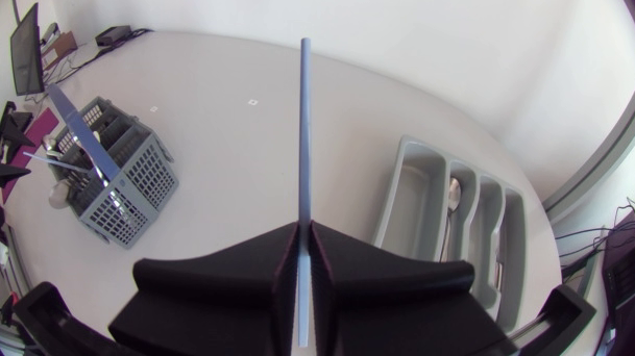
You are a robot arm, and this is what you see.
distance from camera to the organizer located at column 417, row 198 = 36.8 cm.
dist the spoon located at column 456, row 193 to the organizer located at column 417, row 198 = 7.2 cm.
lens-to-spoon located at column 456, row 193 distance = 35.5 cm.
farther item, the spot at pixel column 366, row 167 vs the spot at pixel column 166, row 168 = The spot at pixel column 366, row 167.
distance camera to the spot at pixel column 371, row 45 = 53.3 cm.
